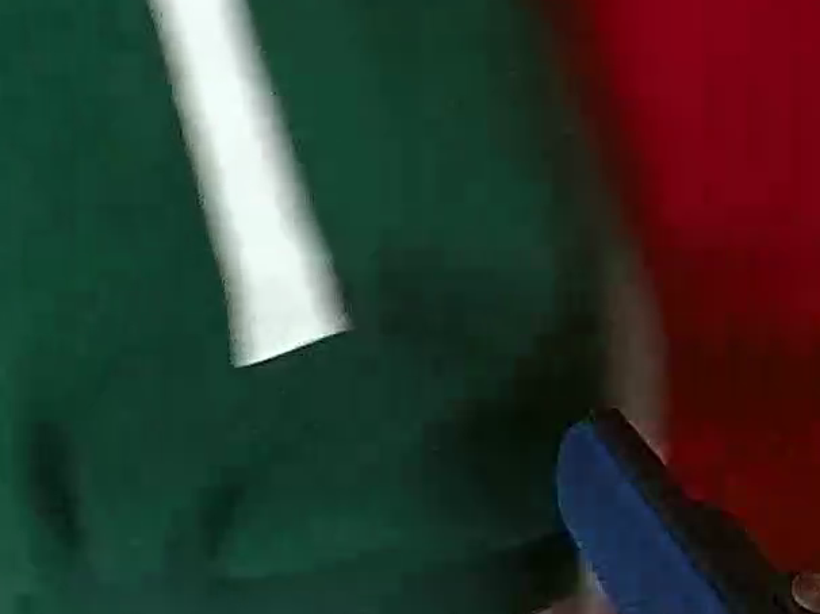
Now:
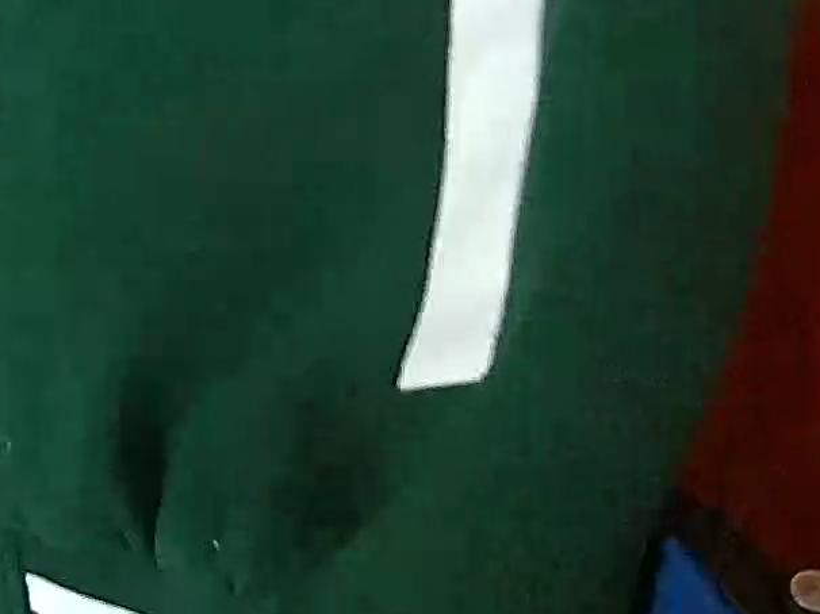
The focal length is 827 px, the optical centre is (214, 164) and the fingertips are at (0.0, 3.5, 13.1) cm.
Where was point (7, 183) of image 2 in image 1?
out of view
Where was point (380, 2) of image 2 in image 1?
[141, 68]
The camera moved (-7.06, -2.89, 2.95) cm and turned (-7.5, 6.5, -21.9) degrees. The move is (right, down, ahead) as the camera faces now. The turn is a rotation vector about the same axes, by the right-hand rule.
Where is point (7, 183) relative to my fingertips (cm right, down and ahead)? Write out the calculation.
Same point in image 1: out of view, so can't triangulate
Depth ~ 24.2 cm
Right of the camera = (x - centre x) * depth / focal length = (7 - 214) * 24.2 / 827 = -6.1 cm
Down from the camera = (y - centre y) * depth / focal length = (183 - 164) * 24.2 / 827 = 0.6 cm
From the fingertips = (right, down, depth) - fingertips = (-6.1, 0.6, 24.2) - (0.0, 3.5, 13.1) = (-6.1, -2.9, 11.1) cm
If I closed now, would that point be between the fingertips? no
